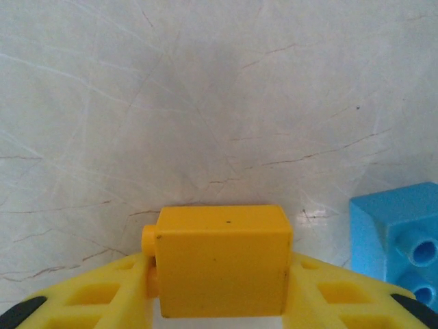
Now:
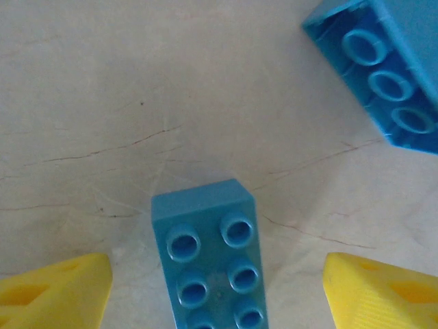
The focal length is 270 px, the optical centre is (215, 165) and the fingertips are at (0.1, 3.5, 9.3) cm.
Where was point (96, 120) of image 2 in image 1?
[314, 125]
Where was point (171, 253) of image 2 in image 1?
[411, 258]
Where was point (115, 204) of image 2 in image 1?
[316, 206]
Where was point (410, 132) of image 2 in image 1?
out of view
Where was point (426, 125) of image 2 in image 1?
out of view
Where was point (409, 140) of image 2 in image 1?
out of view
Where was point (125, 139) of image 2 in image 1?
[336, 143]
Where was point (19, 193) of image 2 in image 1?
[237, 194]
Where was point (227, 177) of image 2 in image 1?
[422, 180]
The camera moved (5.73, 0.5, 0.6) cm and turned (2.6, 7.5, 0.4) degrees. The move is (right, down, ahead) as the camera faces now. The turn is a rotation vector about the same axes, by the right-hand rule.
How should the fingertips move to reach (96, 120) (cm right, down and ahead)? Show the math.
In image 1: (314, 125)
Lens distortion: small
With the camera's turn undone = (314, 125) rotated by (-2.6, -7.5, -0.4) degrees = (275, 138)
Shift in x = 275 − 96 = 179 px
Pixels from centre = 275 − 215 = 60 px
Depth = (focal length × move right − pixels from centre × move ahead) ÷ shift = (270 × 5.73 − 60 × 0.6) ÷ 179 = (1547.1 − 36) ÷ 179 = 1511.1 ÷ 179 = 8.4 cm
Right of the camera = (x − centre x) × depth ÷ focal length = (96 − 215) × 8.4 ÷ 270 = -3.7 cm
Down from the camera = (y − centre y) × depth ÷ focal length = (120 − 165) × 8.4 ÷ 270 = -1.4 cm
Offset = (right, down, depth) − fingertips = (-3.7, -1.4, 8.4) − (0.1, 3.5, 9.3) = (-3.8, -4.9, -0.9) cm
Between the fingers? no
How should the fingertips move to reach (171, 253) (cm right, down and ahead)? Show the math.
In image 1: (411, 258)
Lens distortion: small
With the camera's turn undone = (411, 258) rotated by (-2.6, -7.5, -0.4) degrees = (365, 263)
Shift in x = 365 − 171 = 194 px
Pixels from centre = 365 − 215 = 150 px
Depth = (focal length × move right − pixels from centre × move ahead) ÷ shift = (270 × 5.73 − 150 × 0.6) ÷ 194 = (1547.1 − 90) ÷ 194 = 1457.1 ÷ 194 = 7.5 cm
Right of the camera = (x − centre x) × depth ÷ focal length = (171 − 215) × 7.5 ÷ 270 = -1.2 cm
Down from the camera = (y − centre y) × depth ÷ focal length = (253 − 165) × 7.5 ÷ 270 = 2.4 cm
Offset = (right, down, depth) − fingertips = (-1.2, 2.4, 7.5) − (0.1, 3.5, 9.3) = (-1.3, -1.1, -1.8) cm
Between the fingers? maybe
